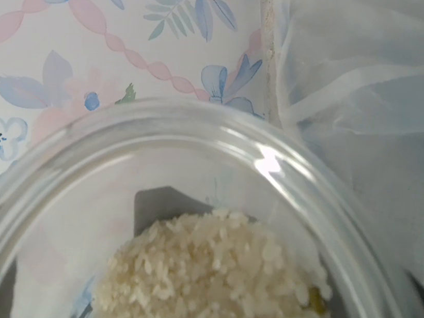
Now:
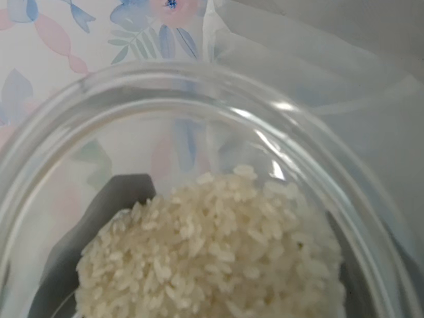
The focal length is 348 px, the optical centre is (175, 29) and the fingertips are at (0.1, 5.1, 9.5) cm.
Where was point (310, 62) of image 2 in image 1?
[407, 14]
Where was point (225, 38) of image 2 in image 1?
out of view
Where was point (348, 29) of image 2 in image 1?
out of view
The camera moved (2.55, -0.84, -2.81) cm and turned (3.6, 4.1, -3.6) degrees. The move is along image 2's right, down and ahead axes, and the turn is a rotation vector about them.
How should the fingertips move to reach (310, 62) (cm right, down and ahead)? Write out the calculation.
In image 1: (407, 14)
Lens distortion: small
With the camera's turn undone = (407, 14) rotated by (-3.6, -4.1, 3.6) degrees = (373, 49)
Disparity in x = 373 - 310 = 63 px
Pixels from centre = 373 - 175 = 198 px
Depth = (focal length * move right - pixels from centre * move ahead) / disparity = (348 * 2.55 - 198 * (-2.81)) / 63 = (887.4 - (-556.38)) / 63 = 1443.78 / 63 = 22.9 cm
Right of the camera = (x - centre x) * depth / focal length = (310 - 175) * 22.9 / 348 = 8.9 cm
Down from the camera = (y - centre y) * depth / focal length = (62 - 29) * 22.9 / 348 = 2.2 cm
Offset = (right, down, depth) - fingertips = (8.9, 2.2, 22.9) - (0.1, 5.1, 9.5) = (8.8, -2.9, 13.4) cm
Between the fingers? no
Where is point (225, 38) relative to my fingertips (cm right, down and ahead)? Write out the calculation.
In image 1: out of view, so can't triangulate
Depth ≈ 23.2 cm
Right of the camera = (x - centre x) * depth / focal length = (225 - 175) * 23.2 / 348 = 3.3 cm
Down from the camera = (y - centre y) * depth / focal length = (38 - 29) * 23.2 / 348 = 0.6 cm
Offset = (right, down, depth) - fingertips = (3.3, 0.6, 23.2) - (0.1, 5.1, 9.5) = (3.2, -4.5, 13.7) cm
Between the fingers? no
